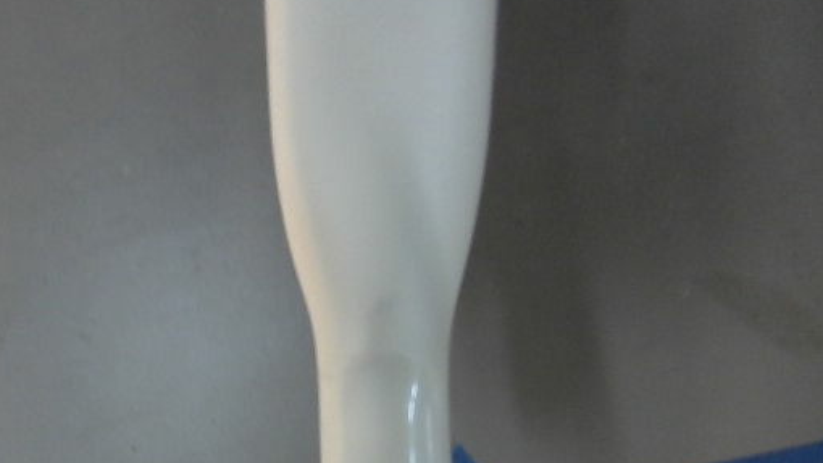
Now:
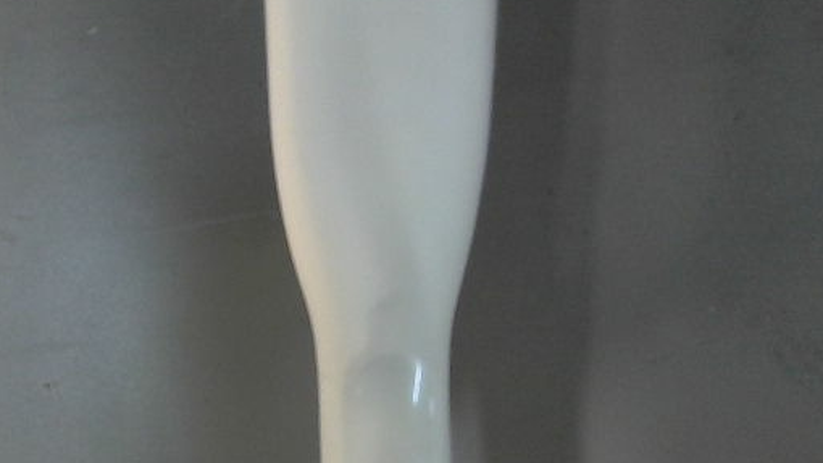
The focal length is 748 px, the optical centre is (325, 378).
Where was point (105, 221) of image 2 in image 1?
[159, 312]
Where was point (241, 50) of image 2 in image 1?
[242, 161]
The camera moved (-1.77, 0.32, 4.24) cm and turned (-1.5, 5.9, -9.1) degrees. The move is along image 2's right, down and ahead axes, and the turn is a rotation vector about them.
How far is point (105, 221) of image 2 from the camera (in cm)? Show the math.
Same point in image 1: (159, 312)
Lens distortion: small
Corrected for the turn = (159, 312) rotated by (1.5, -5.9, 9.1) degrees = (90, 258)
Disparity in y = 258 − 221 = 37 px
Pixels from centre = 258 − 378 = -120 px
Depth = (focal length × move down − pixels from centre × move ahead) / disparity = (748 × 0.32 − (-120) × 4.24) / 37 = (239.36 − (-508.8)) / 37 = 748.16 / 37 = 20.2 cm
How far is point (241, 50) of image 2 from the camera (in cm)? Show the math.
Same point in image 1: (242, 161)
Lens distortion: small
Corrected for the turn = (242, 161) rotated by (1.5, -5.9, 9.1) degrees = (200, 119)
Disparity in y = 119 − 50 = 69 px
Pixels from centre = 119 − 378 = -259 px
Depth = (focal length × move down − pixels from centre × move ahead) / disparity = (748 × 0.32 − (-259) × 4.24) / 69 = (239.36 − (-1098.16)) / 69 = 1337.52 / 69 = 19.4 cm
